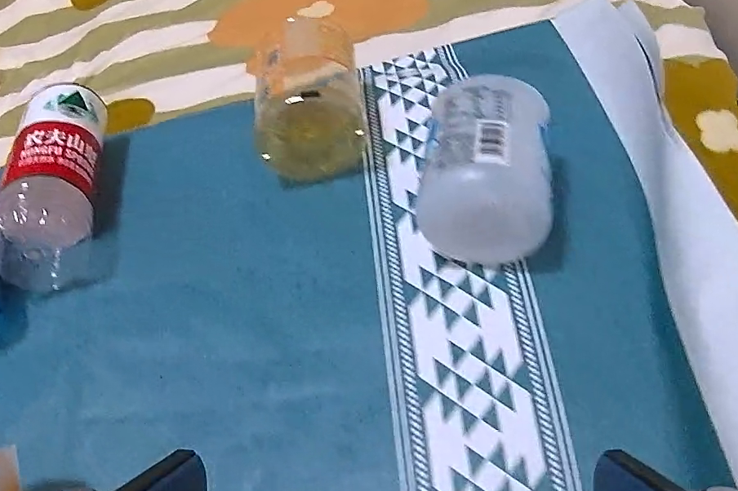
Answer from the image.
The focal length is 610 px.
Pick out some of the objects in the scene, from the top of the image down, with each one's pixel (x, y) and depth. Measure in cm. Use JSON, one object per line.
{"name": "small clear bottle", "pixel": [310, 123], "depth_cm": 29.3}
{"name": "white plastic bottle", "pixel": [485, 197], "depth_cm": 24.5}

